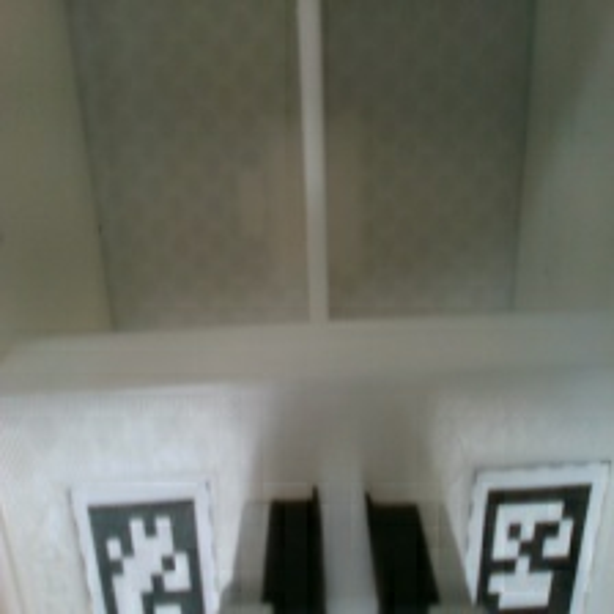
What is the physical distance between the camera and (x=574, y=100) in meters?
0.12

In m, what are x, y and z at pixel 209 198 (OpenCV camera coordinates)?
(-0.030, -0.017, 0.128)

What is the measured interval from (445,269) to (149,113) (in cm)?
9.1

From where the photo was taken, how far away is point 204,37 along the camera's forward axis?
0.12 meters

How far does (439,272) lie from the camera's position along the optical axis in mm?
134

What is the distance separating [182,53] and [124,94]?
18 mm

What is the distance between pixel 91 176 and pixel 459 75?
104 millimetres

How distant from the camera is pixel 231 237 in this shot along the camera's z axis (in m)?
0.13

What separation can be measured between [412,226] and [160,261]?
77mm

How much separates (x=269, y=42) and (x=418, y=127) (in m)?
0.04

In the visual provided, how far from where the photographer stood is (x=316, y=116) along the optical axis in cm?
12.3

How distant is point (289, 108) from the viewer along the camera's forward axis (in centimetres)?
12.3

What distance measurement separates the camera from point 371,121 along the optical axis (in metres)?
0.12

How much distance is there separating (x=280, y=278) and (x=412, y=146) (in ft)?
0.15

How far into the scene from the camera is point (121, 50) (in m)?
0.12

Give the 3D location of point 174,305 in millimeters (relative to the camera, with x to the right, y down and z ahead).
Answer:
(-43, 1, 136)

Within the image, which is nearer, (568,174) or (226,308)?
(568,174)

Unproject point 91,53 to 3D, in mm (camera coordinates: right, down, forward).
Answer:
(-60, -38, 119)

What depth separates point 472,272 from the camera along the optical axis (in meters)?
0.13
